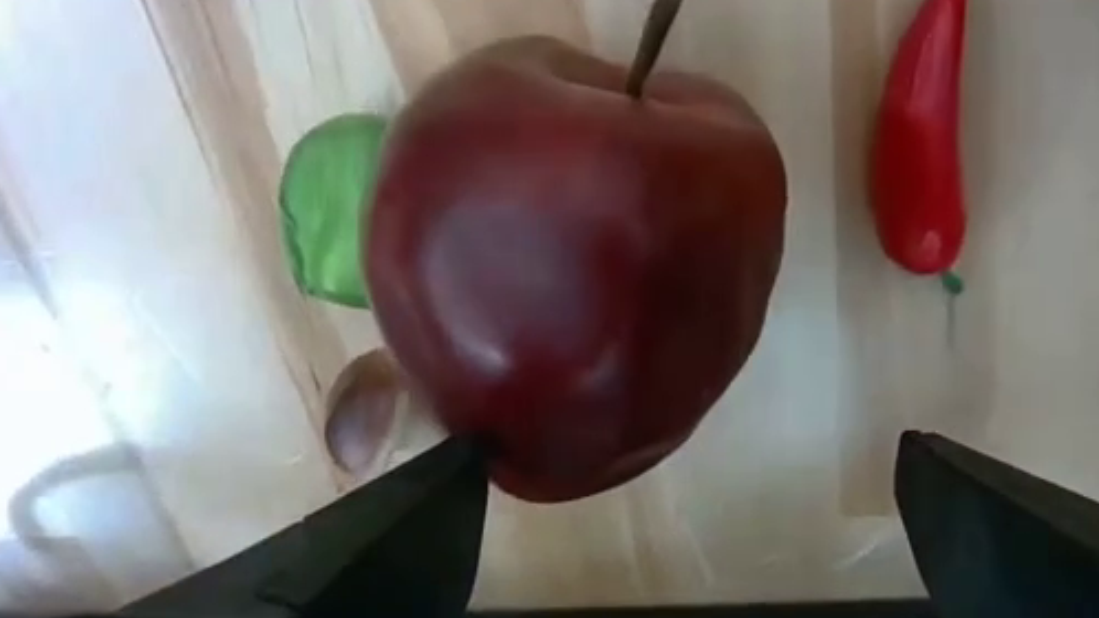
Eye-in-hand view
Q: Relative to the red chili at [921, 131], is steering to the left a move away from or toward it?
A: Away from
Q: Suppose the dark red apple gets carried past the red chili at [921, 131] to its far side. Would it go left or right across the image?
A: Right
